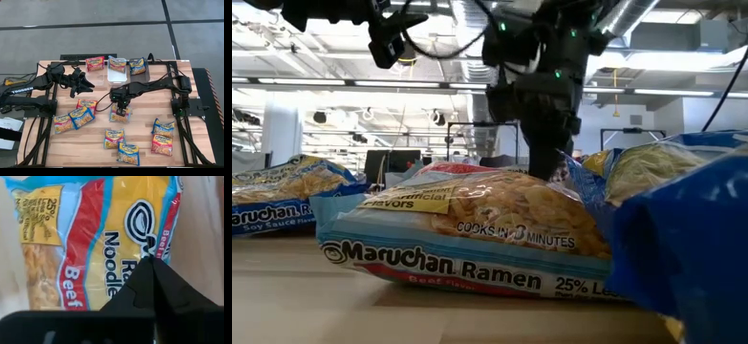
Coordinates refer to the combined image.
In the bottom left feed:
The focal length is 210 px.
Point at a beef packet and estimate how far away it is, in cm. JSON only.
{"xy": [96, 234], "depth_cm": 11.5}
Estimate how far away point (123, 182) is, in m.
0.111
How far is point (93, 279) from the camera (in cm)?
11.9
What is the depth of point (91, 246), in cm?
11.7
